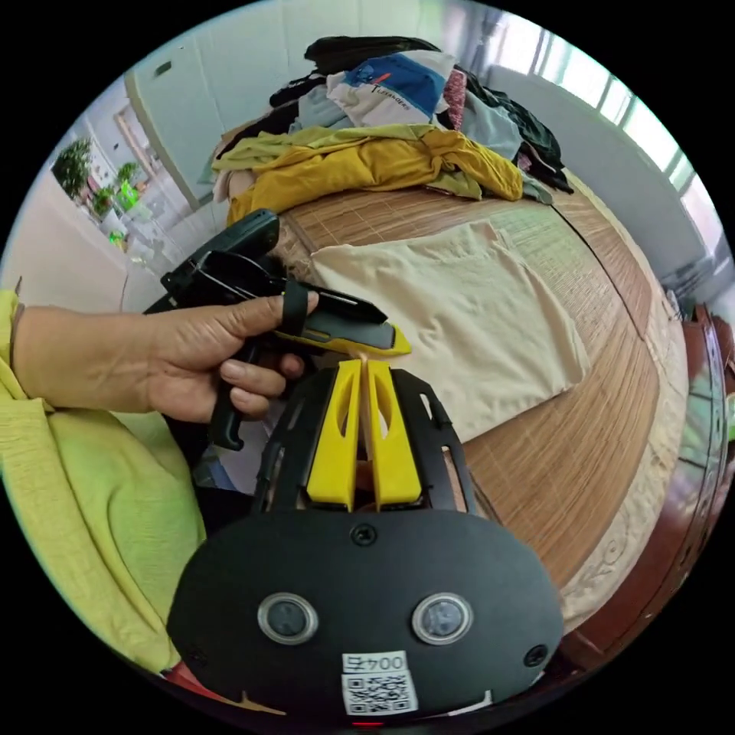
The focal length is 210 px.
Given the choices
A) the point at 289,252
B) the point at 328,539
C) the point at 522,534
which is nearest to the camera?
the point at 328,539

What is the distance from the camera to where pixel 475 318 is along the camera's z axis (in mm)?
305

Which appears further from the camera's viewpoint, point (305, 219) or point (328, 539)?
point (305, 219)

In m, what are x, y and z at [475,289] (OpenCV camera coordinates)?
(0.188, -0.143, 0.317)

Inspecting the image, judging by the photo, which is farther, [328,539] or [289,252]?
[289,252]

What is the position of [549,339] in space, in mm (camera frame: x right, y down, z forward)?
(344, -66, 308)

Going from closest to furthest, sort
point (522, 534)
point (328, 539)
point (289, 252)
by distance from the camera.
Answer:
point (328, 539)
point (522, 534)
point (289, 252)

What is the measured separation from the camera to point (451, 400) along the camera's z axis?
28.4 cm

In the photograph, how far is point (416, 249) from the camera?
0.322 metres

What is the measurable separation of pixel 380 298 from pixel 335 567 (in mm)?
315

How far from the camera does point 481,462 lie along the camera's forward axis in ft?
0.919

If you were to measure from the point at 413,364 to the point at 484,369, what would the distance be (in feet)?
0.369

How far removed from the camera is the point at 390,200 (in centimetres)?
40.0

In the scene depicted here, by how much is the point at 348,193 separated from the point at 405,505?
1.919 ft

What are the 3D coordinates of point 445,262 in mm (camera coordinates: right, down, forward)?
(140, -192, 324)

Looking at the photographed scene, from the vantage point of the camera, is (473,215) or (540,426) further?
(473,215)

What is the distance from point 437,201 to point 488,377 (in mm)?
444

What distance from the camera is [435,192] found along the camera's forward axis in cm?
41.7

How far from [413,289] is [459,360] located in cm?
12.7

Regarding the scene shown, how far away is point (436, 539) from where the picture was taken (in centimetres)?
4.3

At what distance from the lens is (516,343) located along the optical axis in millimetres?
304

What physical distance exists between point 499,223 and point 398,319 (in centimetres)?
43.1

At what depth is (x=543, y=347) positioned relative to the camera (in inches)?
12.01
